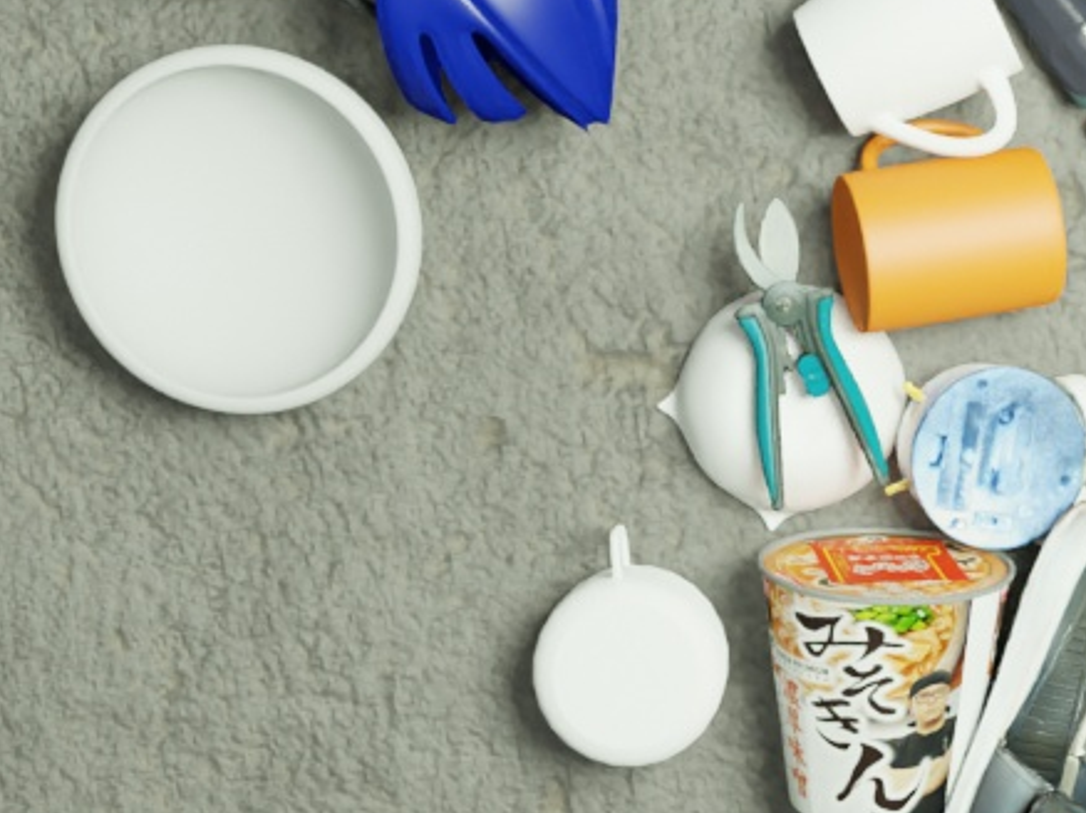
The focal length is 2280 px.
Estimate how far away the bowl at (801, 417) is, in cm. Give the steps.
Endpoints: (658, 404), (903, 404)
Physical size: about 12.1 cm
Size in pixels = 903 - 658 = 245 px
Distance from the camera = focal length * physical size / size in pixels = 2280 * 12.1 / 245 = 112.6 cm
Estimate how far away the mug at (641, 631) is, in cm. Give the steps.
Endpoints: (691, 583), (571, 750)
Physical size: about 10.1 cm
Size in pixels = sqrt((691 - 571)^2 + (750 - 583)^2) = 206 px
Distance from the camera = focal length * physical size / size in pixels = 2280 * 10.1 / 206 = 111.8 cm
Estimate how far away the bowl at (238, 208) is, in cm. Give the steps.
Endpoints: (54, 231), (423, 231)
Physical size: about 18.0 cm
Size in pixels = 423 - 54 = 369 px
Distance from the camera = focal length * physical size / size in pixels = 2280 * 18.0 / 369 = 111.2 cm
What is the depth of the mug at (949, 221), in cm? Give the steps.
Endpoints: (831, 230), (1066, 230)
Physical size: about 11.4 cm
Size in pixels = 1066 - 831 = 235 px
Distance from the camera = focal length * physical size / size in pixels = 2280 * 11.4 / 235 = 110.6 cm
